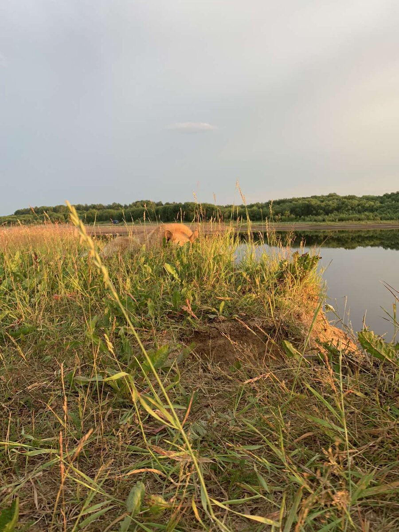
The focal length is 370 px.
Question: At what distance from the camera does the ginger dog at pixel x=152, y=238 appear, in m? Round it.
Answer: roughly 2.45 m

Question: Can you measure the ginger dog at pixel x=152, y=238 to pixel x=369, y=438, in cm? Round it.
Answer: roughly 186 cm

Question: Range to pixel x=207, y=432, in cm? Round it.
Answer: roughly 87 cm

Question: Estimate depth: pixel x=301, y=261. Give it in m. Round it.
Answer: roughly 1.70 m

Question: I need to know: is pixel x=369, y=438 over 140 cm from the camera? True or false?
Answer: false

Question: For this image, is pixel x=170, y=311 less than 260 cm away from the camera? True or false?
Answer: true

